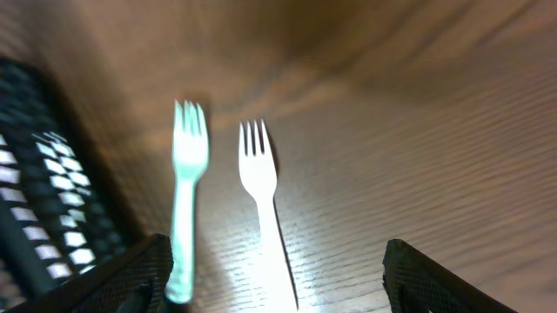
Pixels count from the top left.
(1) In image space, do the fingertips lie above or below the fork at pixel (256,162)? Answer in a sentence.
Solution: The fingertips appear below the fork at pixel (256,162) in the 2D image.
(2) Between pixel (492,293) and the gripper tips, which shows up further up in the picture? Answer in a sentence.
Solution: The gripper tips are further up in the picture.
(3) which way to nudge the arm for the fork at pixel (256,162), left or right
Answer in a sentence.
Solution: The fork at pixel (256,162) is positioned to the gripper's left.
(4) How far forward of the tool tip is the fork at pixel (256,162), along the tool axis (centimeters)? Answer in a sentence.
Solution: In the gripper's forward direction, the gap from the tips to the fork at pixel (256,162) measures 11.6 centimeters.
